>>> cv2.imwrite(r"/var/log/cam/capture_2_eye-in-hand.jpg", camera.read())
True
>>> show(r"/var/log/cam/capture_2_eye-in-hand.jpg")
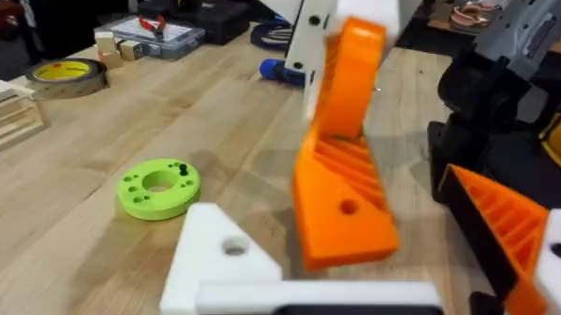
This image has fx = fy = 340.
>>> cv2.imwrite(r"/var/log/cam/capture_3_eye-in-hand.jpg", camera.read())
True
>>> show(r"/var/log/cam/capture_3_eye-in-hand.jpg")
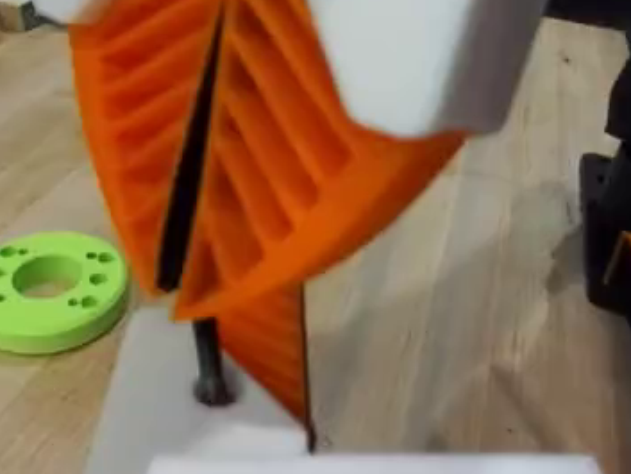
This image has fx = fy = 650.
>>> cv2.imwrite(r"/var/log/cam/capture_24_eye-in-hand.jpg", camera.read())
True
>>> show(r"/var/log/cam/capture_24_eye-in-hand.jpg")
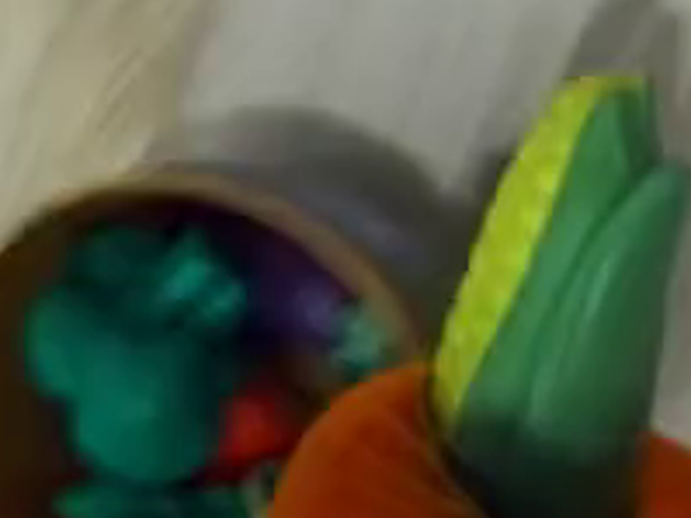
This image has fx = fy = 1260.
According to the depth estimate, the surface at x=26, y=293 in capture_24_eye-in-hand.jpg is 32.2 centimeters from the camera.
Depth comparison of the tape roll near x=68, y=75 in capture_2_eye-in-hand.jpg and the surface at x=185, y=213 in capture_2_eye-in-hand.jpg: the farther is the tape roll near x=68, y=75 in capture_2_eye-in-hand.jpg.
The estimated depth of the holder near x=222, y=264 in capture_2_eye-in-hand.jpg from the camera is 12.1 centimeters.
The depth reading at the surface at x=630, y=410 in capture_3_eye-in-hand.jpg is 36.3 centimeters.
